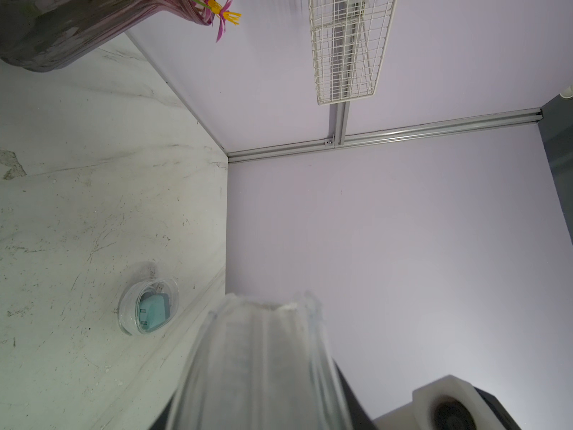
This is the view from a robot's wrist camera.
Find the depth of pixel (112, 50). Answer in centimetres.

Pixel (112, 50) sits about 35.9 centimetres away.

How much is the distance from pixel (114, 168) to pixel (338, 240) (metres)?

0.631 metres or so.

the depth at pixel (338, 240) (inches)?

Maybe 31.2 inches.

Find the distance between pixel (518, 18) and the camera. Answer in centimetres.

Close to 47.4 centimetres.

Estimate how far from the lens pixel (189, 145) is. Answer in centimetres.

The camera is 57.9 centimetres from pixel (189, 145).

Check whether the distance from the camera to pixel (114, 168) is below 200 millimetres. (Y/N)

N.

